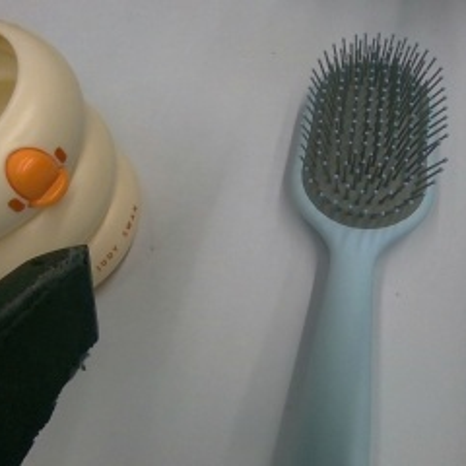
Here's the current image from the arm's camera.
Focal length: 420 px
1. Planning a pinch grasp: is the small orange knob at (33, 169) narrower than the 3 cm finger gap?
yes
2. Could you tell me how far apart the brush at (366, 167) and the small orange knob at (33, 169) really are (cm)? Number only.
13.8
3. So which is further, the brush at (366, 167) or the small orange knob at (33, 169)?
brush
